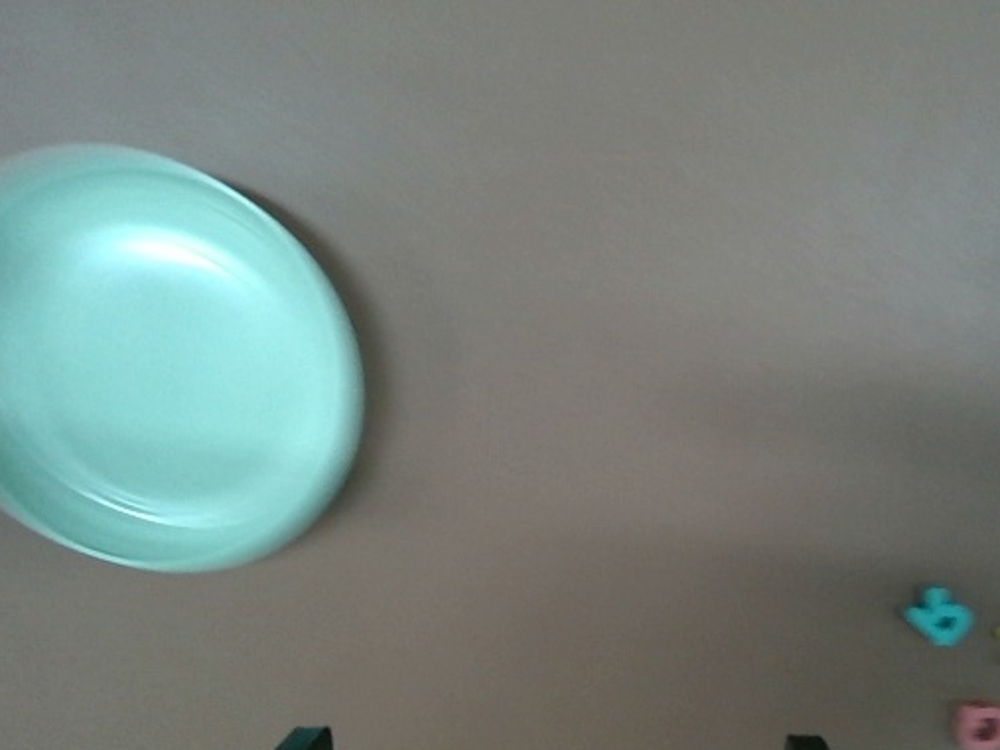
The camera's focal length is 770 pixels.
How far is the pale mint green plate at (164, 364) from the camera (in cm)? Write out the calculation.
Physical span ≈ 19.9 cm
Edge pixels: (166, 158), (166, 569)
Span in pixels = 569 - 158 = 411 px
Depth = focal length × physical span / span in pixels = 770 × 19.9 / 411 = 37.3 cm
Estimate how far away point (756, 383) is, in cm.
41.1
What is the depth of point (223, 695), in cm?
44.1
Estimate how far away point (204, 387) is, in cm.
38.9
